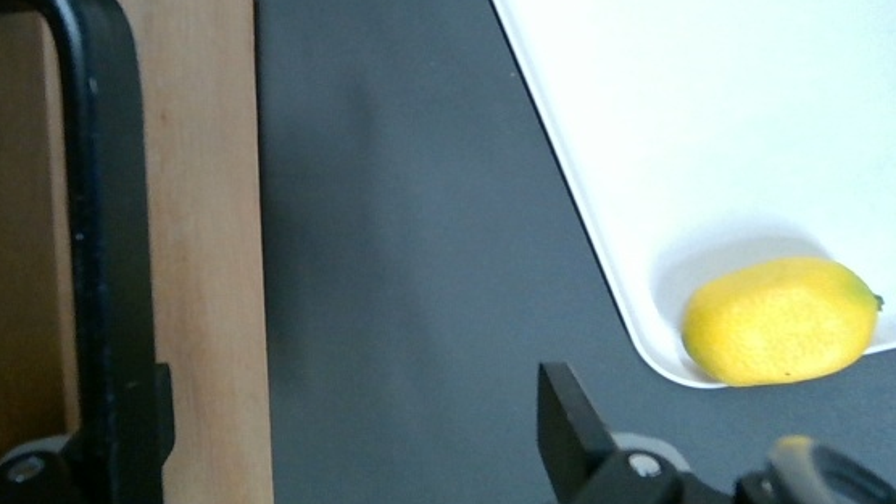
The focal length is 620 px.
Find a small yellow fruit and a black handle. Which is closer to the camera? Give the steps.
Small yellow fruit: at (784, 321), depth ≈ 27.7 cm
Black handle: at (120, 446), depth ≈ 10.2 cm
Compare the depths: 10.2 < 27.7
Closer to the camera: black handle
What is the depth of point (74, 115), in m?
0.101
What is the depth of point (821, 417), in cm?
31.5
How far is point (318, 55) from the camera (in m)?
0.393
